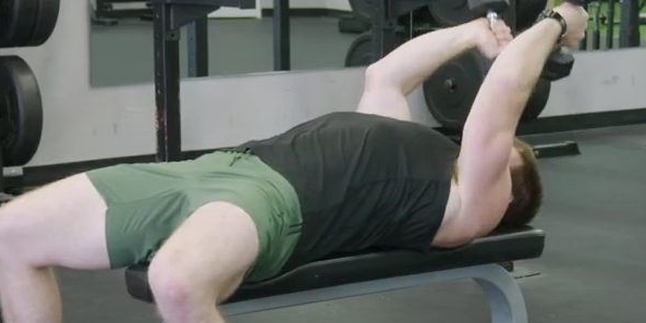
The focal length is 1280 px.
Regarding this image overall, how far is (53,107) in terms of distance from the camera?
15.6 ft

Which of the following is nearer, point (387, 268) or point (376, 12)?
point (387, 268)

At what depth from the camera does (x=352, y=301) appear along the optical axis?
3.36 m

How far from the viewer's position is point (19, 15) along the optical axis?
13.2 feet

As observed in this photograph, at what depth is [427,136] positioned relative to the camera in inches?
90.9

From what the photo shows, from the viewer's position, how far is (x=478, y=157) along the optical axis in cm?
218

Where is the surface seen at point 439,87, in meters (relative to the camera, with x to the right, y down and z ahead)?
(0.51, -0.32, 5.55)

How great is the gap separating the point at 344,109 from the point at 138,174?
11.2 feet

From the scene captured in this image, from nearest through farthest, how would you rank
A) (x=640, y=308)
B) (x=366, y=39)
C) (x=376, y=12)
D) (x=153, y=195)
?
(x=153, y=195) → (x=640, y=308) → (x=376, y=12) → (x=366, y=39)

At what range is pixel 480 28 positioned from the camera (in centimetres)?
245

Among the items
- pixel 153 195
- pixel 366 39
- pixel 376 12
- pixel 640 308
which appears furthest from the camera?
pixel 366 39

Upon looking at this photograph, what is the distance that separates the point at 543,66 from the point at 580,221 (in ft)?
7.06

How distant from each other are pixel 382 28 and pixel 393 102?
2.03m

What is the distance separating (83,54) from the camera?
480 cm

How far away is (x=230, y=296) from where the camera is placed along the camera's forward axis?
2018 mm

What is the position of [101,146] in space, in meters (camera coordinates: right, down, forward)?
(-0.85, -0.06, 4.88)

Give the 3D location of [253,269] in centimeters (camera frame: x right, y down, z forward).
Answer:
(-11, 17, 204)

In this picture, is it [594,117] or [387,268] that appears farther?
[594,117]

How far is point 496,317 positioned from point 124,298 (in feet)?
4.24

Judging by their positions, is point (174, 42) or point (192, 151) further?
point (192, 151)

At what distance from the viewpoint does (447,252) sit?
227cm

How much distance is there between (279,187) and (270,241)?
0.12 meters

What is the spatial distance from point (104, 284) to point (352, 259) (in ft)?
5.01
